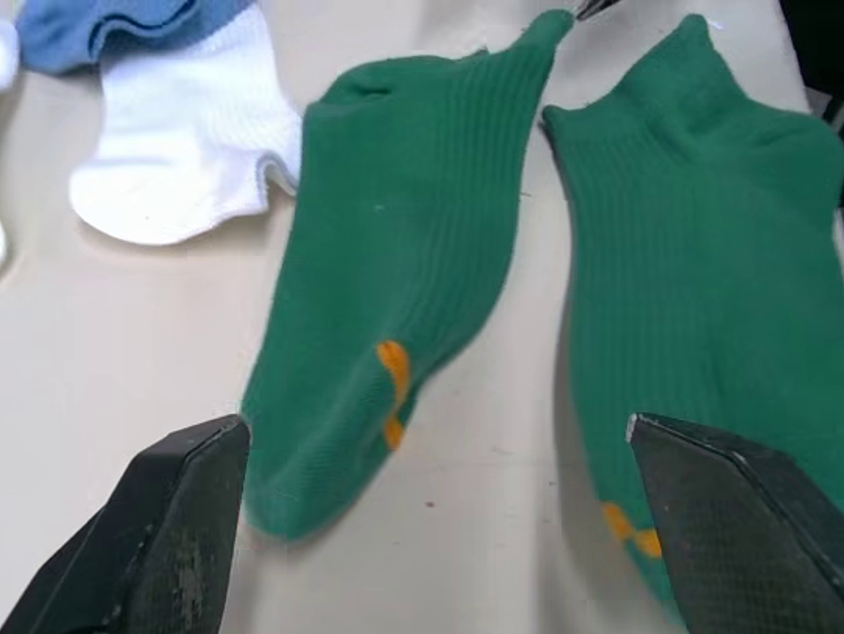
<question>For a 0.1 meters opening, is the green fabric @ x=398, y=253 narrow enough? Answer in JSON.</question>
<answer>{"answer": true}</answer>
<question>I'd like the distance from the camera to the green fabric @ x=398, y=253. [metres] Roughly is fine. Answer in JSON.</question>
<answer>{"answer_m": 0.19}</answer>
